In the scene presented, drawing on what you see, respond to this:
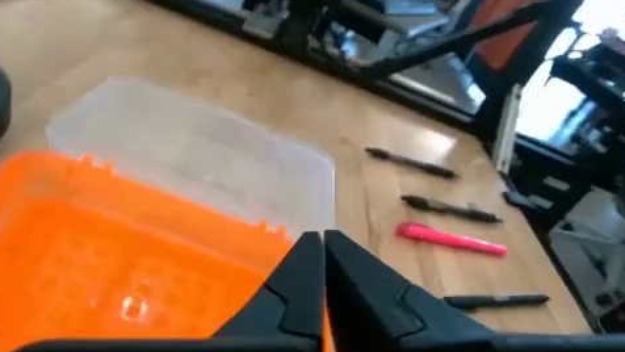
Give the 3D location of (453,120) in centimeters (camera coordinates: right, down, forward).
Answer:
(24.4, -9.8, 76.1)

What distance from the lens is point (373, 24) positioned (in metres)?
0.986

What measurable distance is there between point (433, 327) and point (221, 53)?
0.615m

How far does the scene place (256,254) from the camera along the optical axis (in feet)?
0.948

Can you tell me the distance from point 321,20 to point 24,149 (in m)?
0.518

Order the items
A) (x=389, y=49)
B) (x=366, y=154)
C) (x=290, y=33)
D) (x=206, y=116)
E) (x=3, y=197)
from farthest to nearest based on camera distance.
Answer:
1. (x=389, y=49)
2. (x=290, y=33)
3. (x=366, y=154)
4. (x=206, y=116)
5. (x=3, y=197)

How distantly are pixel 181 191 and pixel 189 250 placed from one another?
0.062m

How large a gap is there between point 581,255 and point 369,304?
3.009m

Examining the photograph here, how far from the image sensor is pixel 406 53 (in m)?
0.735

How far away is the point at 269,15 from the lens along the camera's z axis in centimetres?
78.6

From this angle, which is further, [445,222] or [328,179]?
[445,222]

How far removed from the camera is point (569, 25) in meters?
0.681

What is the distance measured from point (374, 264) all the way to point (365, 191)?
1.259 feet

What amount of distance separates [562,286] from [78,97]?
52.9cm

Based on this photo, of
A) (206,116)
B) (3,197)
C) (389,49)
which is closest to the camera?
(3,197)

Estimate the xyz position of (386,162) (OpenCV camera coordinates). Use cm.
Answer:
(9.2, -1.8, 54.6)

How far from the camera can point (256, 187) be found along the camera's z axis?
384 mm

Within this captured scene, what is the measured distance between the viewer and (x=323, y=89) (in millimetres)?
665

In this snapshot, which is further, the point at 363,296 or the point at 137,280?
the point at 137,280

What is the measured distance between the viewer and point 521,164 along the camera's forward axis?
2.614ft

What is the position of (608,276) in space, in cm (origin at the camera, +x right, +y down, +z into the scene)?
(164.7, 56.1, 250.0)

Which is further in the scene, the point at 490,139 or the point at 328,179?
the point at 490,139

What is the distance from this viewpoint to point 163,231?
0.284 metres
